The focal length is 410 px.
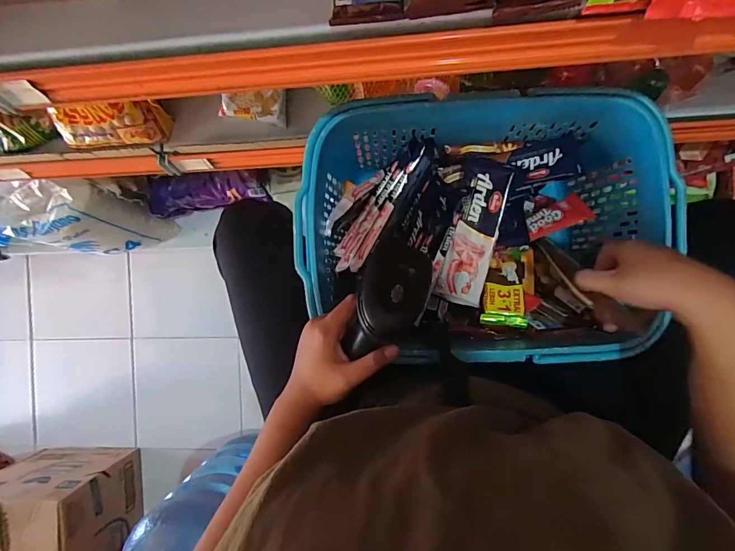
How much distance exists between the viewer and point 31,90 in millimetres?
340

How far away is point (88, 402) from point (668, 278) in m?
1.570

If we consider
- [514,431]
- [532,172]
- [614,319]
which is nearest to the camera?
[514,431]

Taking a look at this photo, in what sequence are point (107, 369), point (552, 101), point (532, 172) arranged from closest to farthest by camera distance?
point (552, 101)
point (532, 172)
point (107, 369)

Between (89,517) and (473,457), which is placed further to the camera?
(89,517)

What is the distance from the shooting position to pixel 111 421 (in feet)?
4.491

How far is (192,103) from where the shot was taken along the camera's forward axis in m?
0.558

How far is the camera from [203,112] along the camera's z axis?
0.557 m

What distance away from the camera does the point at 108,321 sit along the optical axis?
1.335 m

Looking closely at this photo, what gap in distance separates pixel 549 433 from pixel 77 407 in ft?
4.912

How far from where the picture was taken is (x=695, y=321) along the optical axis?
301 millimetres

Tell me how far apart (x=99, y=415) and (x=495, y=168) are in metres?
1.470

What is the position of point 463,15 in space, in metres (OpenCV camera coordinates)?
(0.066, -0.179, 0.281)

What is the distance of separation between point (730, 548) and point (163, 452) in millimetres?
1363

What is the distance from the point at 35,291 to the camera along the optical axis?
1.181 meters

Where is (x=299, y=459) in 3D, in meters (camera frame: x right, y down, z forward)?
(-0.044, 0.118, 0.262)

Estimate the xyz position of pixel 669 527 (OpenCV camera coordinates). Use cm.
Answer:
(14.3, 11.9, 19.3)

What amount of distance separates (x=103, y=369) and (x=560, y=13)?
5.082ft

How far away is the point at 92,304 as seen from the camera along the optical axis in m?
1.291

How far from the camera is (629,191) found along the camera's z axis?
47.8 centimetres

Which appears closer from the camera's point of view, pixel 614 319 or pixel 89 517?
pixel 614 319

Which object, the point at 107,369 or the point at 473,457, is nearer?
the point at 473,457

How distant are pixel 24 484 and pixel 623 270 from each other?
128.6 centimetres
